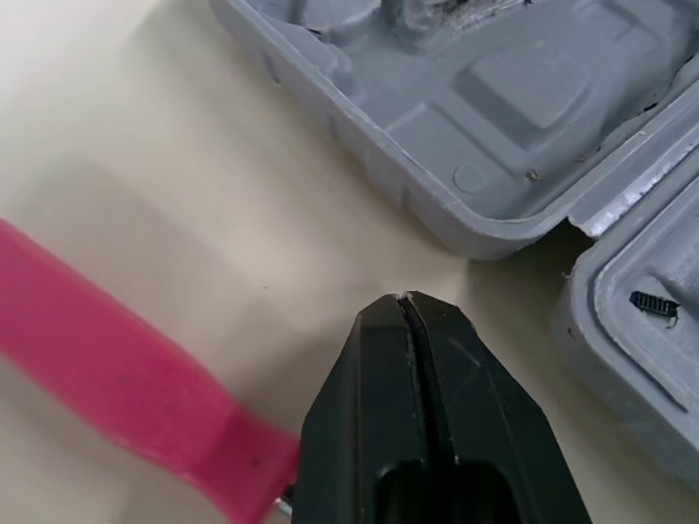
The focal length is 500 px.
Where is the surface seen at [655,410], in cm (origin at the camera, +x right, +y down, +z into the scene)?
(5.1, 2.5, 8.1)

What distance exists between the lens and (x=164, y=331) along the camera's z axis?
106mm

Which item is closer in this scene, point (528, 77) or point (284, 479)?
point (284, 479)

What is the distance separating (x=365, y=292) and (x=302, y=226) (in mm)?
23

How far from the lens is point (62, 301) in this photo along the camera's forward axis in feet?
0.303

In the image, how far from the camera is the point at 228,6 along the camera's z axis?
12.0 cm

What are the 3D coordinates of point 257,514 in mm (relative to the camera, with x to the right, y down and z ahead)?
(-15, 41, 81)

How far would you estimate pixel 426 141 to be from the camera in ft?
0.413

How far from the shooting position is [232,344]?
0.106m

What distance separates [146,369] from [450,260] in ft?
0.223

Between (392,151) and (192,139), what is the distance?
6.0cm

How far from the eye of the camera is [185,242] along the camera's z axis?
0.386ft

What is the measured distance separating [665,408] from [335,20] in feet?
0.393

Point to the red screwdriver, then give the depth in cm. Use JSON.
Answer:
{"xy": [91, 336], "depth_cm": 9.0}

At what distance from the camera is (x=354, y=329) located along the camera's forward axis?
0.078 meters

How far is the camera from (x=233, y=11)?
0.393 ft

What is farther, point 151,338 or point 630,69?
point 630,69
